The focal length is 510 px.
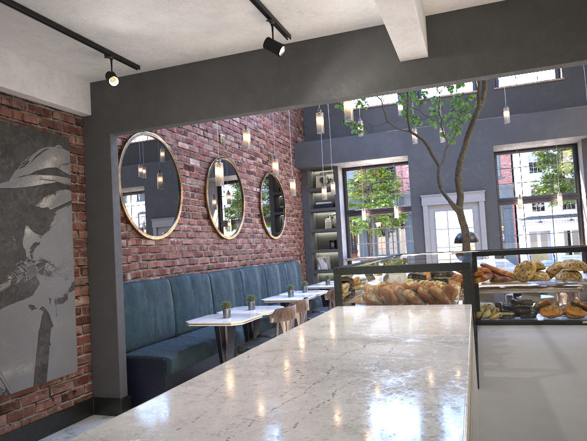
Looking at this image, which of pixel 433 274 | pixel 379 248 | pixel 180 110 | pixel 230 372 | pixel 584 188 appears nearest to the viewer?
pixel 230 372

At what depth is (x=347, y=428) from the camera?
25.8 inches

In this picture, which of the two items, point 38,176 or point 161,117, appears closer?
point 38,176

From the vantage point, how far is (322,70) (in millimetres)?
3921

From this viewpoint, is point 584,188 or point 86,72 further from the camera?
point 584,188

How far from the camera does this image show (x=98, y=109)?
182 inches

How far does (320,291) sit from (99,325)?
3.39 meters

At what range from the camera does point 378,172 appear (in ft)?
34.5

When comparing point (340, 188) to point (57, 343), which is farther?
point (340, 188)

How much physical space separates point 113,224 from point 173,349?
4.27ft

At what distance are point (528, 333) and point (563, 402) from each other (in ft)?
4.03

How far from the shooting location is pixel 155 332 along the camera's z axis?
203 inches

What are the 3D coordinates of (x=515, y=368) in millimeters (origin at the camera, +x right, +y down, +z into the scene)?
(898, 579, 2061)

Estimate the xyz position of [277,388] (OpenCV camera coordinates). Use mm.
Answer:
(-27, 277, 863)

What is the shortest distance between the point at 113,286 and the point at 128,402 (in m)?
1.04

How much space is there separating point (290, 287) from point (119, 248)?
8.58 ft

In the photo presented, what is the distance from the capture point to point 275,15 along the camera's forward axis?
3.53 meters

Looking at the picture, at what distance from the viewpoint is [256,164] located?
8457 millimetres

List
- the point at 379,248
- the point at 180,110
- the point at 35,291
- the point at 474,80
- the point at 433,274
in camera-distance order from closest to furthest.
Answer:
the point at 433,274, the point at 474,80, the point at 35,291, the point at 180,110, the point at 379,248

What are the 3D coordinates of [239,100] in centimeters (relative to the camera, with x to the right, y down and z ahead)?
(-44, -102, 415)

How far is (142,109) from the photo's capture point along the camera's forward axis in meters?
4.47

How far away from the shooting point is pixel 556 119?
873cm

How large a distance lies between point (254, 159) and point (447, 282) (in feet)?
22.2
